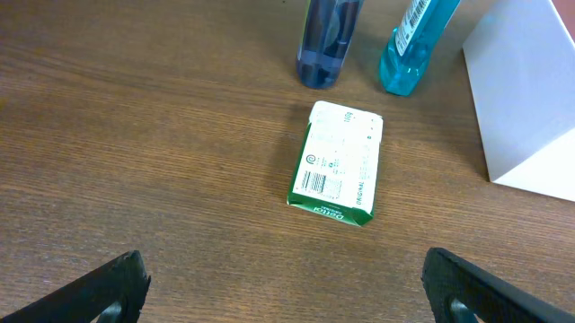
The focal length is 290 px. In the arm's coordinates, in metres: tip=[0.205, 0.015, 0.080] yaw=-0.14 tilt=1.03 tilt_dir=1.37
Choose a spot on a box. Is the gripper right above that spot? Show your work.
Box: at (334, 179)
Spot straight below the gripper: (269, 304)
Offset right in the picture ≈ 0.038 m
Offset up in the picture ≈ 0.072 m
Picture right, in the arm's axes = (cos(yaw), sin(yaw)) = (cos(-0.14), sin(-0.14)) = (0.990, -0.140)
Picture up, in the arm's axes = (-sin(yaw), cos(yaw)) = (0.140, 0.990)
Move = offset right × picture right + offset up × picture up = 0.038 × (0.990, -0.140) + 0.072 × (0.140, 0.990) = (0.048, 0.066) m
Target = tip + move = (0.205, 0.015) + (0.048, 0.066) = (0.253, 0.081) m
Length of the move = √(0.048² + 0.066²) = 0.082 m
Lined up (within 0.02 m)? 0.082 ≥ 0.02, so no
